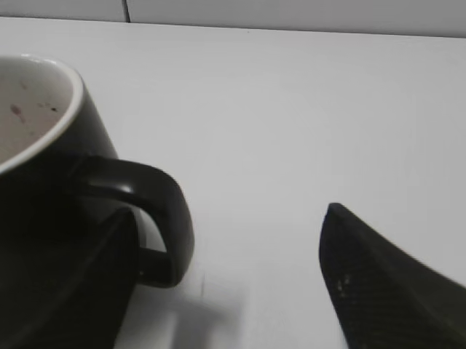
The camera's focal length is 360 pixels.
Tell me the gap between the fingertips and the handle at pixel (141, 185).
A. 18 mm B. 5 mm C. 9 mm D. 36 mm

D

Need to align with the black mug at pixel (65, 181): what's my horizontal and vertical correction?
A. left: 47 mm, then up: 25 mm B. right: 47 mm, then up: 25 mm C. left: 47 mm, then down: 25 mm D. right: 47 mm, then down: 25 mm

A

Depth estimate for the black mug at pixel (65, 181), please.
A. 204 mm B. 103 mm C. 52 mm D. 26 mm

B

